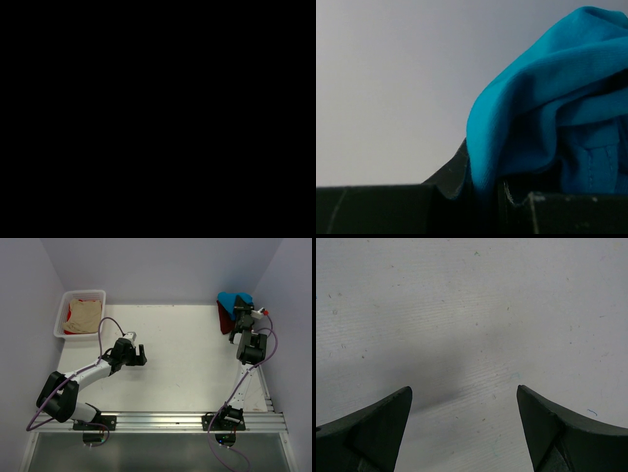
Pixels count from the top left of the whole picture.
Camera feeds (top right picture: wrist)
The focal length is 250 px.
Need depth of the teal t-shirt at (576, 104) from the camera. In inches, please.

3.8 inches.

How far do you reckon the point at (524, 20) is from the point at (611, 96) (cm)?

15.0 centimetres.

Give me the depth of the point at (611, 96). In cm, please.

9.4 centimetres.

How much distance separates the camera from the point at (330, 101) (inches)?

12.5 inches.

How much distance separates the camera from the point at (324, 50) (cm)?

28.2 centimetres.

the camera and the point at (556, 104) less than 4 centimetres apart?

No.

